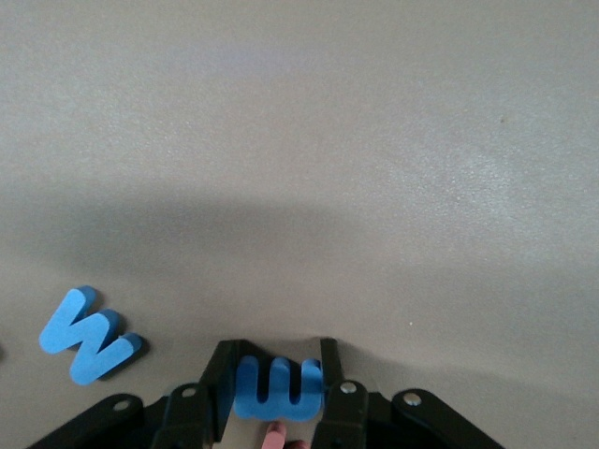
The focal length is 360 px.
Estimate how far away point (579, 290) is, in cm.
14.9
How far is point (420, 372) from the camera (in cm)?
15.5
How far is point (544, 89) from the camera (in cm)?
14.6
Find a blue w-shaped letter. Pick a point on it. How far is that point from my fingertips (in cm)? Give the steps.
Where the fingertips would meet: pixel (277, 357), depth ≈ 16.4 cm
Blue w-shaped letter: pixel (69, 327), depth ≈ 15.5 cm
Forward = object depth - fingertip depth = 15.5 - 16.4 = -0.9 cm
Right of the fingertips ≈ -8.9 cm
Down from the fingertips ≈ -1.6 cm
Distance = sqrt(forward^2 + right^2 + down^2) = sqrt((-0.9)^2 + (-8.9)^2 + (-1.6)^2) = 9.1 cm
